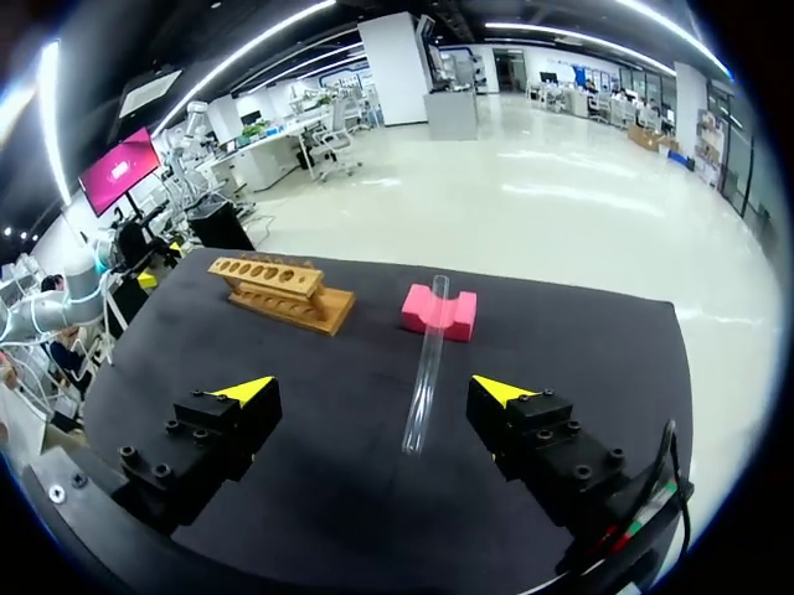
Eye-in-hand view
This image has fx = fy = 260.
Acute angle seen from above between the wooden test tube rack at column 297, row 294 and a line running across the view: 20 degrees
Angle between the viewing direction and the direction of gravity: 44 degrees
